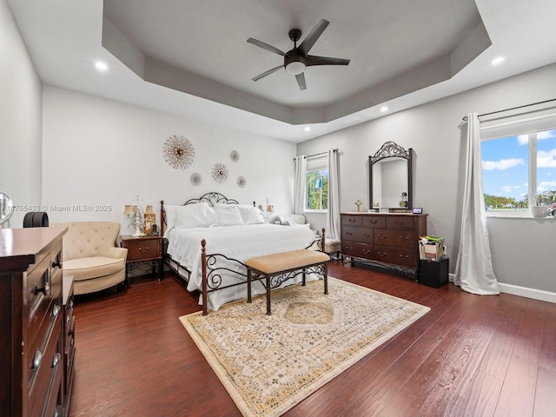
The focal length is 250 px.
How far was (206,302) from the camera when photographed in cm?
262

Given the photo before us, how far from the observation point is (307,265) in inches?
115

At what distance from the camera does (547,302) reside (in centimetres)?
292

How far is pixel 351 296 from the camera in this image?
10.1 ft

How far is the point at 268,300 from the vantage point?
2.57 metres

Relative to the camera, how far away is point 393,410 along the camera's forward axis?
4.72ft

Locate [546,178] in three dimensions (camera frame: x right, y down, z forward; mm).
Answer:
(3288, -368, 3014)

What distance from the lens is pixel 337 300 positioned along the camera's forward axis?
9.74 feet

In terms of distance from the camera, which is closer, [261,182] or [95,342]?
[95,342]

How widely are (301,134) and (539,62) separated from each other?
378 cm

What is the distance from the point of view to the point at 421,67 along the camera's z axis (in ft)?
11.6

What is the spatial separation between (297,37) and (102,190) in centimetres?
348

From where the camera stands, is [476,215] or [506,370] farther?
[476,215]

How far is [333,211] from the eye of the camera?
5371 mm

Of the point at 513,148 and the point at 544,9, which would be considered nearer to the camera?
the point at 544,9

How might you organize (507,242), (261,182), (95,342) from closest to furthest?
(95,342)
(507,242)
(261,182)

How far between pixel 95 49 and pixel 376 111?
161 inches

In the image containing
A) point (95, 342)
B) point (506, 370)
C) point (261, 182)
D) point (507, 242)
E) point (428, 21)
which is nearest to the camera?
point (506, 370)

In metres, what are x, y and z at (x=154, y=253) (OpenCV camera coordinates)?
(-1.87, 0.67, 3.70)

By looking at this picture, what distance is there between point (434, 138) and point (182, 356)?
4.43m

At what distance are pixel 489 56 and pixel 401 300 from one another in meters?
2.97

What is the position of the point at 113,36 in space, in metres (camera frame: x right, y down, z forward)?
(-1.81, -1.90, 2.70)

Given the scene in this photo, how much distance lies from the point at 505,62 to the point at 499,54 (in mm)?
282
